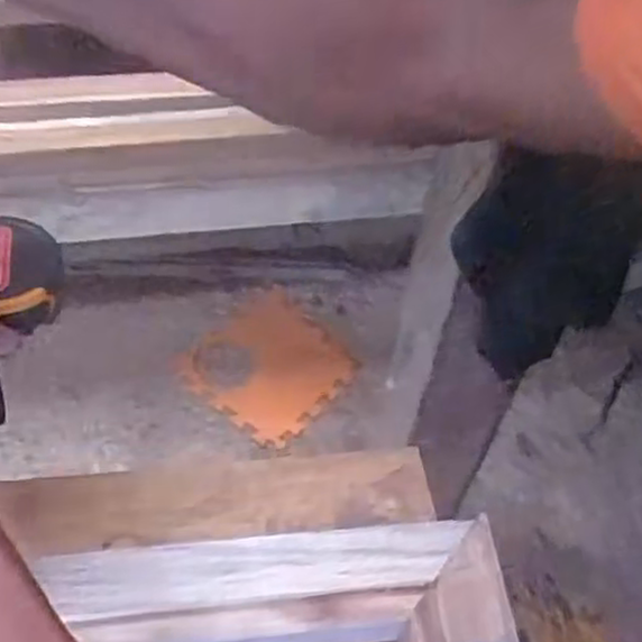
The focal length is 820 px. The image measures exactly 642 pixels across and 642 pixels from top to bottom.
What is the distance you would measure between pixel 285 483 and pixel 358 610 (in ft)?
0.288

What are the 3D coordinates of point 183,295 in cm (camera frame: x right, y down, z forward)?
(-29.3, -5.3, 172.6)

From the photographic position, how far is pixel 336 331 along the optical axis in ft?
5.681

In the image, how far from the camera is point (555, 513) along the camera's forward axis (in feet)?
5.411

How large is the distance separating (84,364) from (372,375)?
58.4 cm

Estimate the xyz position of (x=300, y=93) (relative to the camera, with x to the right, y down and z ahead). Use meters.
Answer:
(-0.010, -0.103, 0.377)

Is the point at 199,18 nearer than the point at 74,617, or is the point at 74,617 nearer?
the point at 74,617

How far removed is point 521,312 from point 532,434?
4.343 ft

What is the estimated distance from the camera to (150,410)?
162.0 centimetres

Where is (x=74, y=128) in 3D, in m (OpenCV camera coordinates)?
(-0.406, -0.316, 1.340)

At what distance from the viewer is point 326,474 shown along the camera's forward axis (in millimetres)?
409

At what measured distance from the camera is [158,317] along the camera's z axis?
5.577ft

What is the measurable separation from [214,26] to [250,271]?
140.9 centimetres

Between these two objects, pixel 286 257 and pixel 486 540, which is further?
pixel 286 257

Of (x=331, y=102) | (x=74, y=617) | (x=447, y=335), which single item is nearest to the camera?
(x=74, y=617)

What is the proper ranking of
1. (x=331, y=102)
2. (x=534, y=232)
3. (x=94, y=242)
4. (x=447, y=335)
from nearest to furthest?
(x=331, y=102) → (x=534, y=232) → (x=447, y=335) → (x=94, y=242)

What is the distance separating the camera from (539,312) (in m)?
0.601

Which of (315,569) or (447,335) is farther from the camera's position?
(447,335)

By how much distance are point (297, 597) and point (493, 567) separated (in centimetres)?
8.3

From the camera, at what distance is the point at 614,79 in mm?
301

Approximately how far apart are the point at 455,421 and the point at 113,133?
860 millimetres

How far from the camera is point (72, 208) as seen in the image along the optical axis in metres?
1.348

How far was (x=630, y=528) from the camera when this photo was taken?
1646mm
